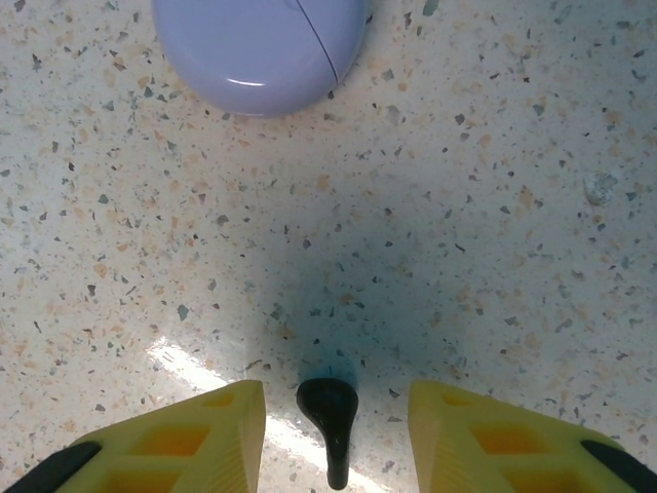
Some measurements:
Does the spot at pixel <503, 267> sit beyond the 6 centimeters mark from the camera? Yes.
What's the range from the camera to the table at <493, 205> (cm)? 10.5
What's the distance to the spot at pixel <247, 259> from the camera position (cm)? 11.1
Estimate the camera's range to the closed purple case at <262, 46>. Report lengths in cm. 8.8
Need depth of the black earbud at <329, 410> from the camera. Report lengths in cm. 10.4
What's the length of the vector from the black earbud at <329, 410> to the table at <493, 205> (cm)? 6.8
